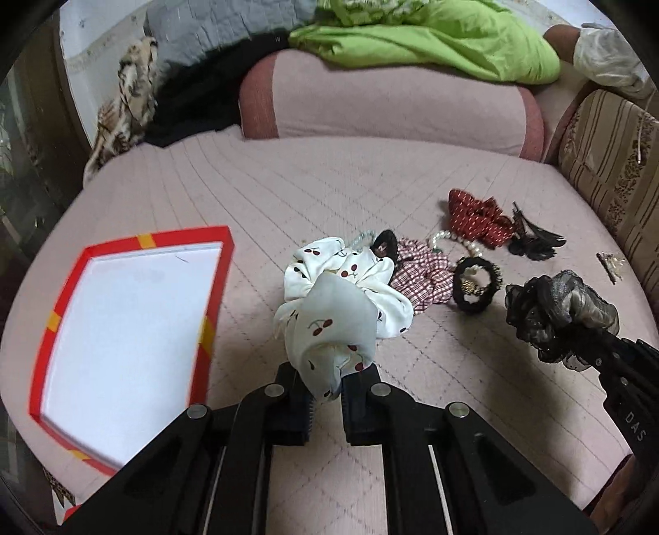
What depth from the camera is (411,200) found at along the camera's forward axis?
12.79 inches

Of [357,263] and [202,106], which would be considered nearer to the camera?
[357,263]

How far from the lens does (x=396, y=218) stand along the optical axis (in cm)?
30.2

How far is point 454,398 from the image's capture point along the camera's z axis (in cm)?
16.8

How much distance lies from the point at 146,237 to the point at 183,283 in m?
0.093

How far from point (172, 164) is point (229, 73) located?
0.880 feet

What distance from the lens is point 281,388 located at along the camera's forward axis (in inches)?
3.01

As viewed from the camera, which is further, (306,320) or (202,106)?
(202,106)

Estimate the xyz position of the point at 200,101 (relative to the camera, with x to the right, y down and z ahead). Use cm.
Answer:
(-32.5, -44.3, 47.3)

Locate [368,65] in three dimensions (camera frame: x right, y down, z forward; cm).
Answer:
(8.6, -44.8, 39.9)

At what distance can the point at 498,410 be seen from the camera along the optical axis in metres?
0.154

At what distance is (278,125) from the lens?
0.495 meters

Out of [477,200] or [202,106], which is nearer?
[477,200]

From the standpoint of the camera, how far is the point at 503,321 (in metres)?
0.208

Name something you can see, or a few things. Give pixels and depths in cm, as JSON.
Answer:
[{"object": "white cherry-print scrunchie", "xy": [342, 309], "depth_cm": 8.8}, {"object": "red-rimmed box", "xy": [214, 288], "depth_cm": 21.1}]

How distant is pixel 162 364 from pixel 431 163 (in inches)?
19.01

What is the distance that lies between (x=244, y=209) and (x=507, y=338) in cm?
34.7

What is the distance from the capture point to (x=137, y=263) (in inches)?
10.17
